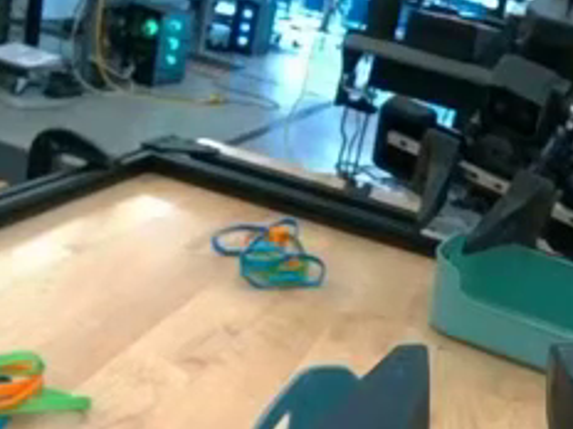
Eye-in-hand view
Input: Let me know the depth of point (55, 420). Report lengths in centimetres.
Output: 41.5 centimetres.
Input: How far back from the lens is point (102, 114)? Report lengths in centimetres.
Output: 387.1 centimetres.
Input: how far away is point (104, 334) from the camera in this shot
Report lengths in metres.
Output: 0.509 metres.
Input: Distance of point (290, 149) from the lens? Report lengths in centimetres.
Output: 377.0 centimetres.
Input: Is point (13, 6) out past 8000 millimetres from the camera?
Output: No.
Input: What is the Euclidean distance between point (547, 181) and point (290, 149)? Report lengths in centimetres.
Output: 324.2 centimetres.
